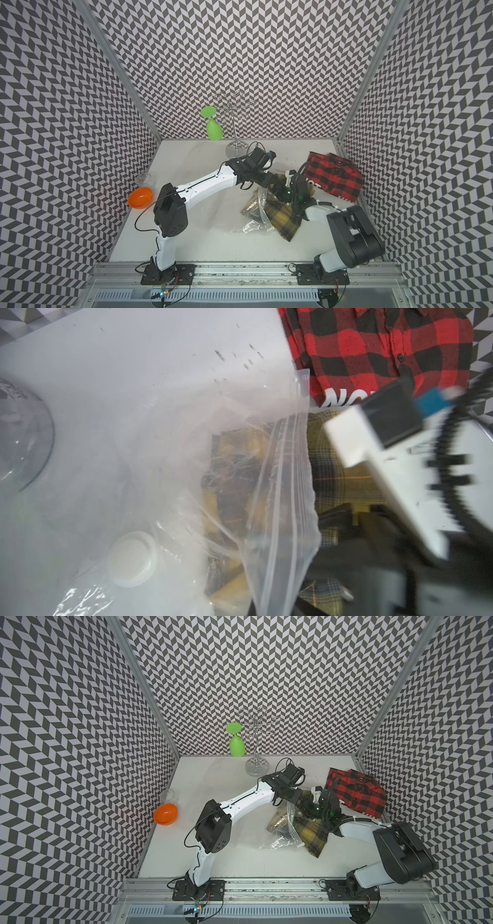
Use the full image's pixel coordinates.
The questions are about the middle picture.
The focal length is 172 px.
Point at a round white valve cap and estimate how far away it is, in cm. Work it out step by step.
Pixel: (131, 559)
Opposite edges: (107, 560), (158, 560)
Size in pixels = 158 - 107 = 51 px
Actual size ≈ 5.6 cm
Depth = focal length * actual size / size in pixels = 172 * 5.6 / 51 = 18.9 cm
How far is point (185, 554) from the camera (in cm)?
20.9
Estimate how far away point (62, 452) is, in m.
0.21
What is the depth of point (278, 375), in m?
0.26
